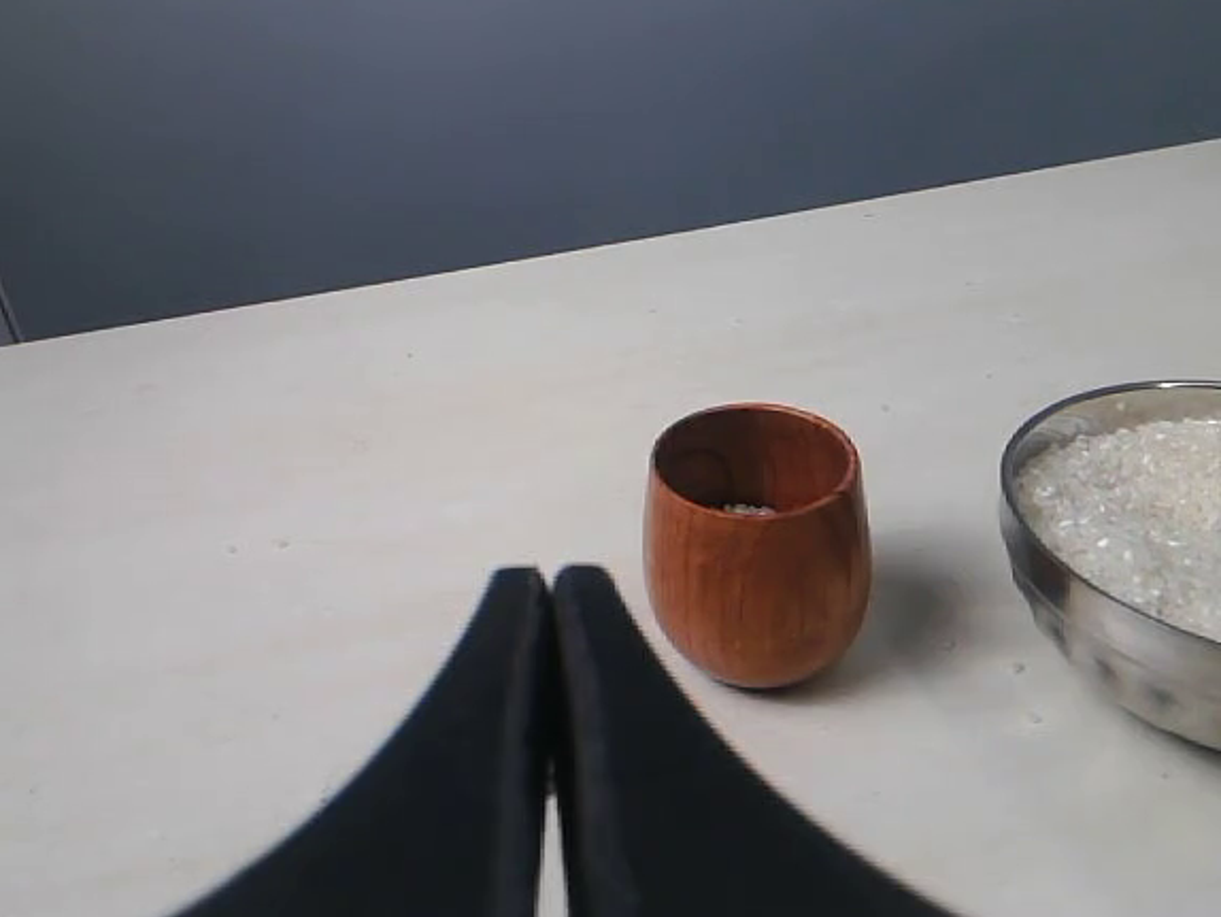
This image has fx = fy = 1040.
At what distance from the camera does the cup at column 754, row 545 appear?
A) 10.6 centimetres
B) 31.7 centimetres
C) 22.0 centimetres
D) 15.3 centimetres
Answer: B
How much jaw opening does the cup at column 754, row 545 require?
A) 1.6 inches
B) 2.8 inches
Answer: B
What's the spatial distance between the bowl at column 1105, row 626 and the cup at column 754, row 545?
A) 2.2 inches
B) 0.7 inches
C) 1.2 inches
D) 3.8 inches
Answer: D
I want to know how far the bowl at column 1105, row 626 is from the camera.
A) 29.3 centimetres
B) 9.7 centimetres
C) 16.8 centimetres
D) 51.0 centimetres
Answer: A
